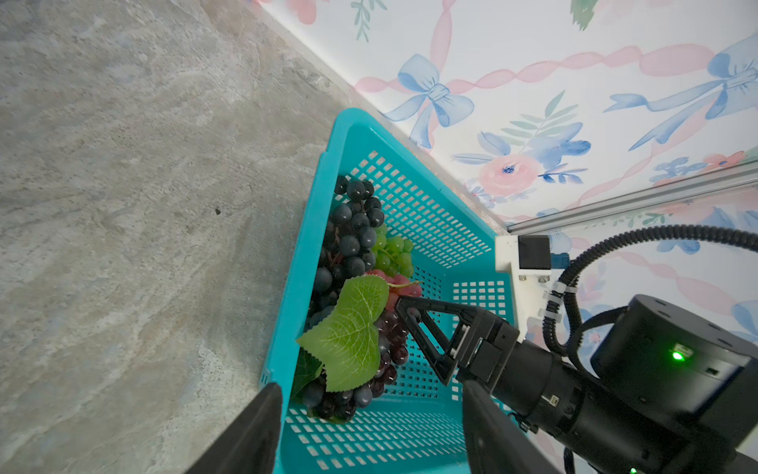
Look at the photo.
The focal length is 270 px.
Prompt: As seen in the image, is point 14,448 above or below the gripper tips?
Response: Below.

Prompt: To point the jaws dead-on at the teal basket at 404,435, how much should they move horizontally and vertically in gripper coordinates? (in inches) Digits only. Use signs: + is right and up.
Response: 1, -7

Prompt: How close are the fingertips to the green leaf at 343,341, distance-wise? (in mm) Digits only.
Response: 74

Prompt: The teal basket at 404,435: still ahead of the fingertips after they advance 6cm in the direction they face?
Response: Yes.

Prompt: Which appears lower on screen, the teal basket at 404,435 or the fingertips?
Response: The teal basket at 404,435.

